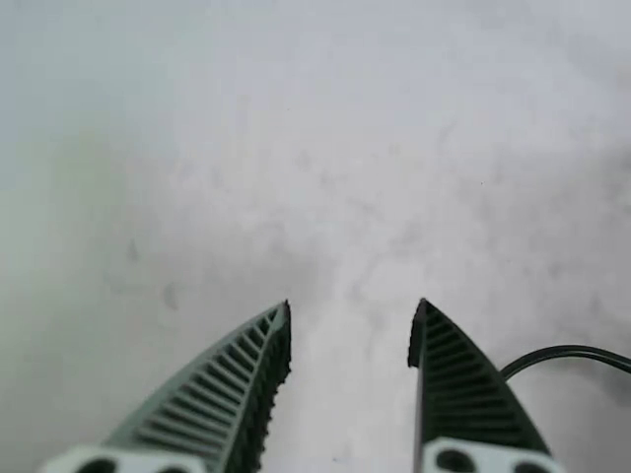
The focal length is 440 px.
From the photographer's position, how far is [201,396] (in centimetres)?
9.2

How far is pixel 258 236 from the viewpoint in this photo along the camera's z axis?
7.74 inches

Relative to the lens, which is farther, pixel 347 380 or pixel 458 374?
pixel 347 380

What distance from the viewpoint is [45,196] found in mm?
210

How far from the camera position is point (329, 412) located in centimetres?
17.4

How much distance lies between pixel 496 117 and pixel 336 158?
7.5 cm

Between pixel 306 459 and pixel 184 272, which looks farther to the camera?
pixel 184 272

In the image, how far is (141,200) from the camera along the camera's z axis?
0.206 m

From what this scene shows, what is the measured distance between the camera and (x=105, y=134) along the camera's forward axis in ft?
0.714

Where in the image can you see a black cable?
(567,349)

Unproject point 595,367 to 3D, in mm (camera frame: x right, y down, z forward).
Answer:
(107, 50, 171)

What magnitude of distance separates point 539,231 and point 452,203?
0.122ft

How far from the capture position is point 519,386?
172 millimetres

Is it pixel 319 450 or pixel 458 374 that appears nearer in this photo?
pixel 458 374

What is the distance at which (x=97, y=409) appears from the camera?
181mm

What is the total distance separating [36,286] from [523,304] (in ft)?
0.681

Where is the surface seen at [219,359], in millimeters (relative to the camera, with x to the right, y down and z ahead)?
(-22, 28, 103)
